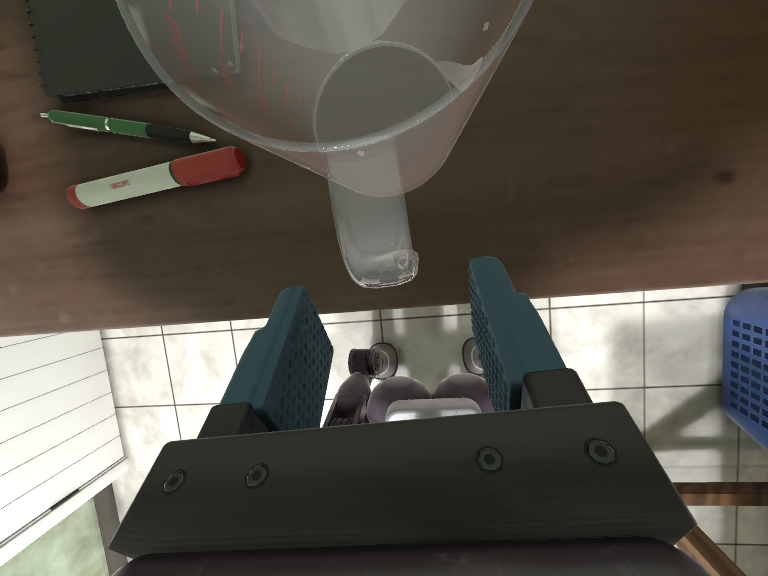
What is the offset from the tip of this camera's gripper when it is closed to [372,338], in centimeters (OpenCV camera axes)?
(-4.7, 18.2, 109.9)

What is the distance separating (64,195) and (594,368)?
1.382 m

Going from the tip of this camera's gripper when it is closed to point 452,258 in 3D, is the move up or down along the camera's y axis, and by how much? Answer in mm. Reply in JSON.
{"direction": "up", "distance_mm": 29}

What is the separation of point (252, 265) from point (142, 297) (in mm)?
98

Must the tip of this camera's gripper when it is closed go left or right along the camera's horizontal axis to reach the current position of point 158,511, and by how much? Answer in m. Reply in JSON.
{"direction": "left", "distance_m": 0.046}

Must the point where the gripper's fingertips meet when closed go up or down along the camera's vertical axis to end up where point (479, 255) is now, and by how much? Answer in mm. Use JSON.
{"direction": "up", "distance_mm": 31}

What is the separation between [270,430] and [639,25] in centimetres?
29.5

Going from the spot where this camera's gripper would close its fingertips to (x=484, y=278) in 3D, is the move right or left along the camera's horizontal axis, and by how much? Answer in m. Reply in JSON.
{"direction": "right", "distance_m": 0.028}

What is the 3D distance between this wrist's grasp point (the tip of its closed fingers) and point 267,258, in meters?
0.150

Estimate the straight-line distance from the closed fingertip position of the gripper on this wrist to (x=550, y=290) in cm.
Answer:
14.5

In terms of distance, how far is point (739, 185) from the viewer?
0.204 metres

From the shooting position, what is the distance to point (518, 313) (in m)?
0.089

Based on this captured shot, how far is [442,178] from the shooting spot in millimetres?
224

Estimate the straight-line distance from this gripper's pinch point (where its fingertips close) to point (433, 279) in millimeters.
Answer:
108

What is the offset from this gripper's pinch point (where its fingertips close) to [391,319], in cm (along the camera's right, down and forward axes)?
(2.4, 10.8, 108.2)

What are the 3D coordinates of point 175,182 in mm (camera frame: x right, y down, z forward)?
(-149, -75, 233)

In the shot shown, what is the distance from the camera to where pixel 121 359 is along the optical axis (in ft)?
4.489

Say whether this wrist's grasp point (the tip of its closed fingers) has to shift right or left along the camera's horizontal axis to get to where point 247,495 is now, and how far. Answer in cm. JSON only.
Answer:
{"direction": "left", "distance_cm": 2.9}

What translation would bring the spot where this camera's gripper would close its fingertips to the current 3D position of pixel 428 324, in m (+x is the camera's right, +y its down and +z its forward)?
(0.160, 0.126, 1.068)

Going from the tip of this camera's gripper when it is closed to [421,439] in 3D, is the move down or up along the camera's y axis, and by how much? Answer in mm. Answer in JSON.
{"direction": "down", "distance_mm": 20}
